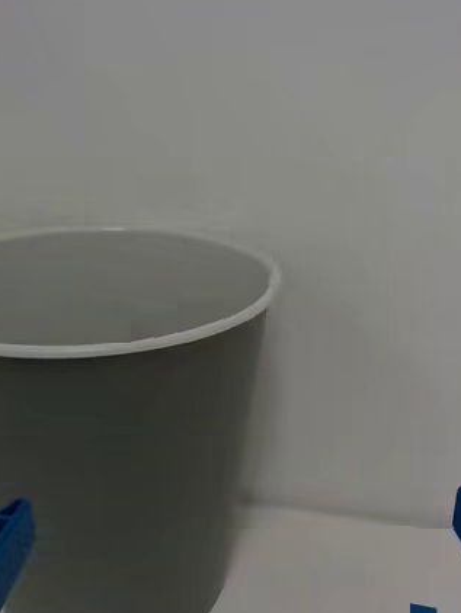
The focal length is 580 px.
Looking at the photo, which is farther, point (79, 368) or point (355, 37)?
point (355, 37)

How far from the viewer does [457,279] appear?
388 millimetres

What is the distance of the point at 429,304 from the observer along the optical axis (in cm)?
39.8

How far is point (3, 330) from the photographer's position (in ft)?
1.258

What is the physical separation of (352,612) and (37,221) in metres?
0.364

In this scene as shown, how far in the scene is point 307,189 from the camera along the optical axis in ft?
1.270

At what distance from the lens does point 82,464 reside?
266 mm

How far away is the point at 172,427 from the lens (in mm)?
272

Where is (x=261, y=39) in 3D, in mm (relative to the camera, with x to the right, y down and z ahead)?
(19, -165, 363)

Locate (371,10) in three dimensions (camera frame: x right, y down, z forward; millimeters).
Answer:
(83, -174, 346)

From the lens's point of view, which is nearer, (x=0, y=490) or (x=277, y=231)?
(x=0, y=490)

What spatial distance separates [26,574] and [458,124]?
1.212 ft

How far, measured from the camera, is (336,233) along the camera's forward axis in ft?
1.291

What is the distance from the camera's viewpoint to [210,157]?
0.393m

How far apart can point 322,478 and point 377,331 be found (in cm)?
14.3

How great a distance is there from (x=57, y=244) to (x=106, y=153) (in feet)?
0.238

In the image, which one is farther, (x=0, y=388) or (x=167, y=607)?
(x=167, y=607)

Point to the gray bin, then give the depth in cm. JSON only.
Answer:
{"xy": [115, 459], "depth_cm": 26.9}
